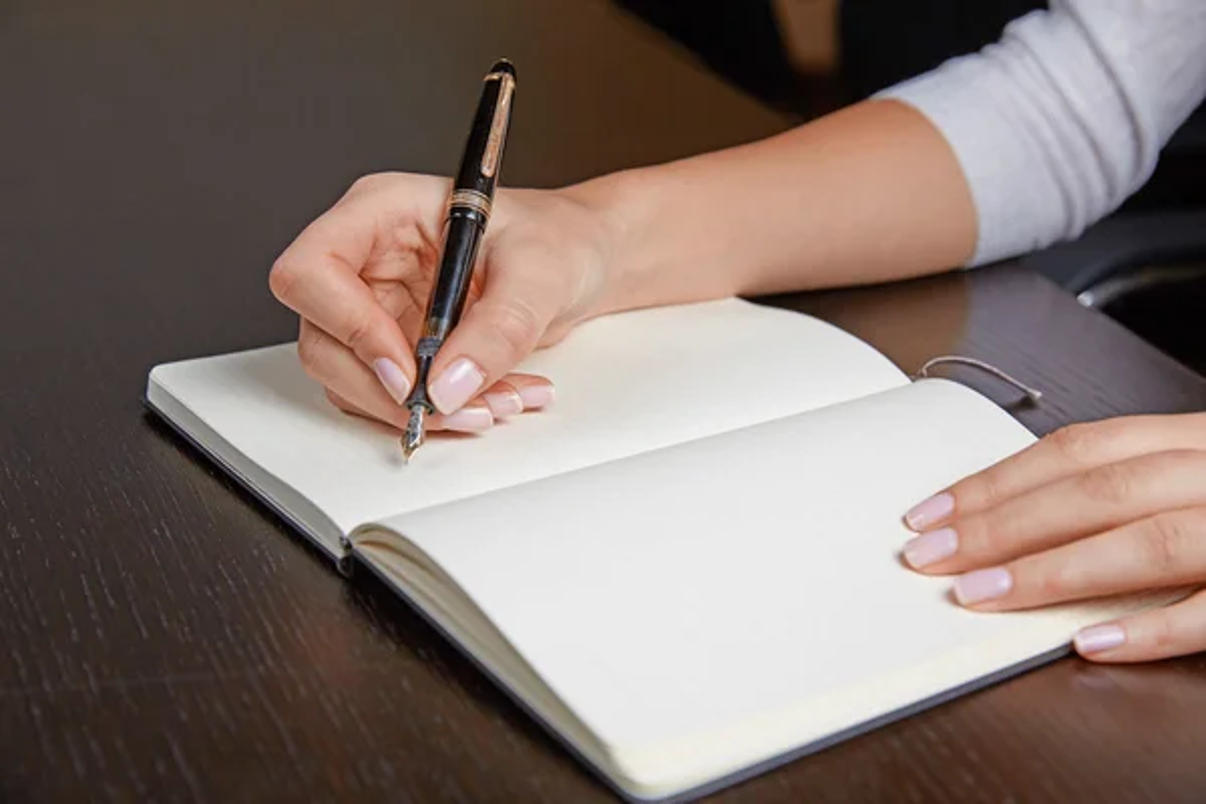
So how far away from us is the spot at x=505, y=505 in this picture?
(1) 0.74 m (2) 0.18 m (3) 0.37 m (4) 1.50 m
1
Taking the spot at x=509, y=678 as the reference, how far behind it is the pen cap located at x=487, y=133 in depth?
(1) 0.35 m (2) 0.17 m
2
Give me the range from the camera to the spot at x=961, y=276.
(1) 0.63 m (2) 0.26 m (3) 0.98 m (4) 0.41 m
3
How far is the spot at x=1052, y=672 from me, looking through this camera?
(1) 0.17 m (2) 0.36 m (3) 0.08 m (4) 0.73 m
4
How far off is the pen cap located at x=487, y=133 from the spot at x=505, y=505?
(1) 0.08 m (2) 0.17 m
2
